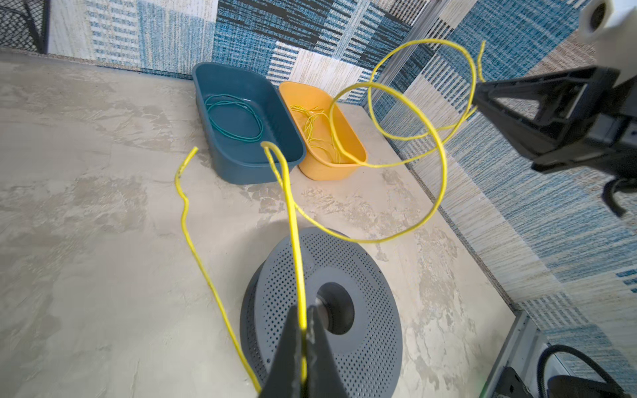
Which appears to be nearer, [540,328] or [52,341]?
[52,341]

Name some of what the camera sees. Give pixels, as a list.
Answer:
- yellow cable (292, 220)

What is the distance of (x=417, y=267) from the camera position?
1.560 ft

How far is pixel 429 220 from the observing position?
596 mm

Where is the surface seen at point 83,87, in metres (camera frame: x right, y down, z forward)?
(-0.356, -0.157, 0.357)

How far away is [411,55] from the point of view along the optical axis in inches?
28.00

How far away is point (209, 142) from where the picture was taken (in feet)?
1.161

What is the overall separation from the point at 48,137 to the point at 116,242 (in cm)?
17.1

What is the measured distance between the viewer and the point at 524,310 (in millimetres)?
567

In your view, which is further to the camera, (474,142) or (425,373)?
(474,142)

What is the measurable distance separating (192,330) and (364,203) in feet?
1.280

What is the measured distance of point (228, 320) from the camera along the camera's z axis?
0.271 metres

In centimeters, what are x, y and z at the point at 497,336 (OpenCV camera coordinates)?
(40.4, 28.5, 47.0)

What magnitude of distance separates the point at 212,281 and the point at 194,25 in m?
0.453

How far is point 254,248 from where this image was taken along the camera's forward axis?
0.335 meters

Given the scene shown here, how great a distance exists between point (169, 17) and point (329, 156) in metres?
0.403

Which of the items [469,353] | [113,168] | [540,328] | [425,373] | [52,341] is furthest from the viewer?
[540,328]

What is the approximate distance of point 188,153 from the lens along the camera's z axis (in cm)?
37.5
